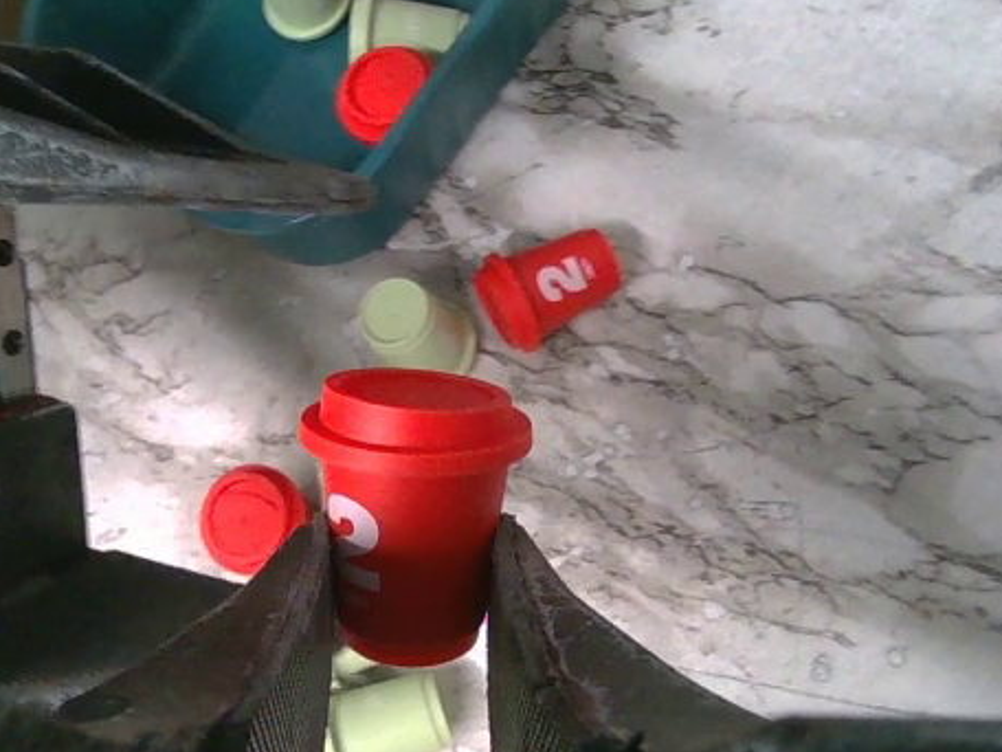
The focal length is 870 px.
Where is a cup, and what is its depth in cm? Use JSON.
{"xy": [416, 449], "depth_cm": 12.4}
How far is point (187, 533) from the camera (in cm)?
33.0
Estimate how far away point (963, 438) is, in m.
0.27
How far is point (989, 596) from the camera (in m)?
0.26
